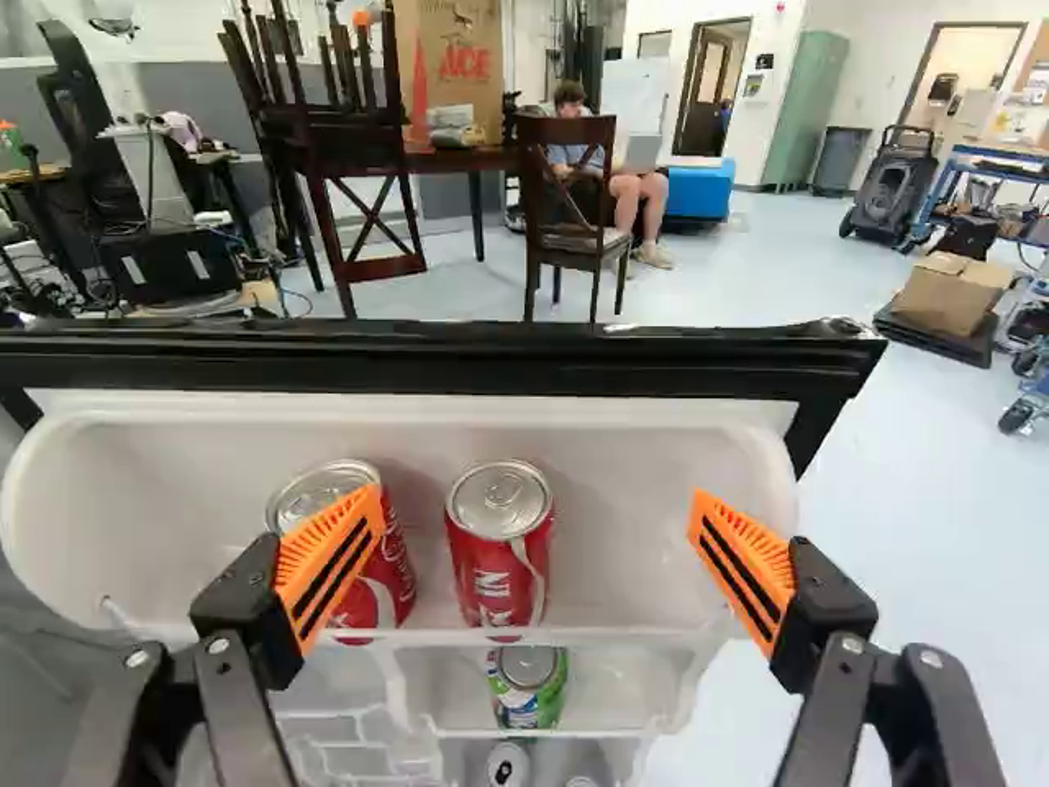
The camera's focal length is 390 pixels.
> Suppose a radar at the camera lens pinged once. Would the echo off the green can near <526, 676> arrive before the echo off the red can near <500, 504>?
No
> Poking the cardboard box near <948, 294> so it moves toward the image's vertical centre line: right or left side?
Right
